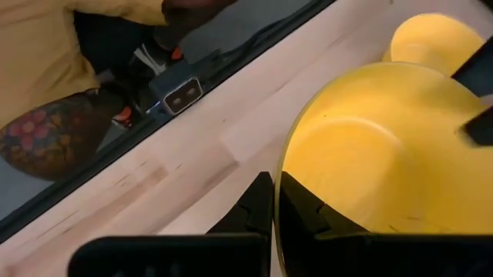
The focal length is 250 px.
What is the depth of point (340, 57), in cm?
33.7
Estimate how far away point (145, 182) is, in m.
0.28
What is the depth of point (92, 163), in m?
0.28
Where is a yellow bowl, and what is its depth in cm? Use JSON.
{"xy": [380, 156], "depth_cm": 14.3}
